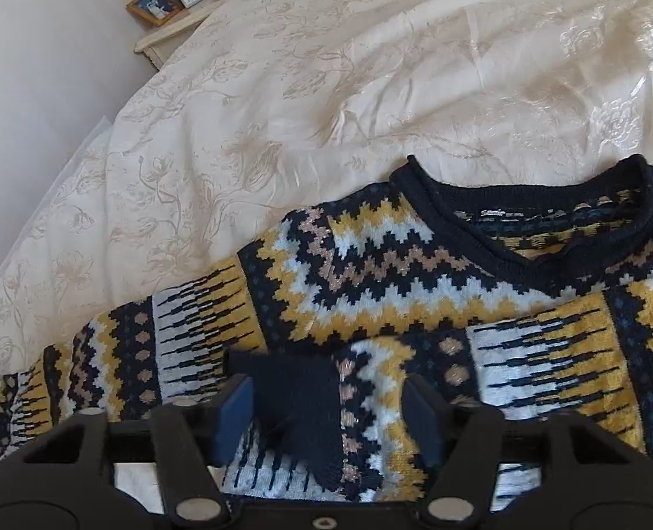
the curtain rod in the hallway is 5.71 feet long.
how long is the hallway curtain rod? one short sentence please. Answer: the hallway curtain rod is 5.71 feet long.
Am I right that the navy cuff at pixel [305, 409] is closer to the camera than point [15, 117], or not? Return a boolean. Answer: True
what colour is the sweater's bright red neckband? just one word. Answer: navy
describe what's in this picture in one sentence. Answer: a patterned knit sweater in navy, yellow and white is lying on a bed with a cream floral cover, with a black gripper in front of it.
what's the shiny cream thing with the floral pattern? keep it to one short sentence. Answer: it's a bedspread.
